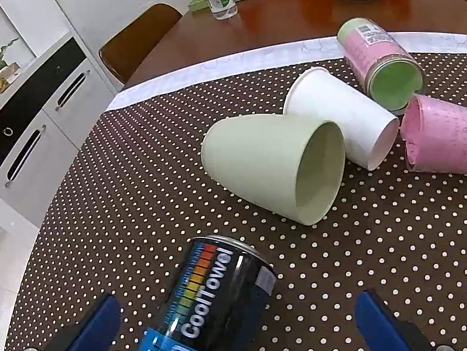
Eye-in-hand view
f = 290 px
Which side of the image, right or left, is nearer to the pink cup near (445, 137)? right
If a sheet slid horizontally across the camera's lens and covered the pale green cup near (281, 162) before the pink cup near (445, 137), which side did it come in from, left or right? left
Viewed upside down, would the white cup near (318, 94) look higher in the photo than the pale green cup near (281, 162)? no
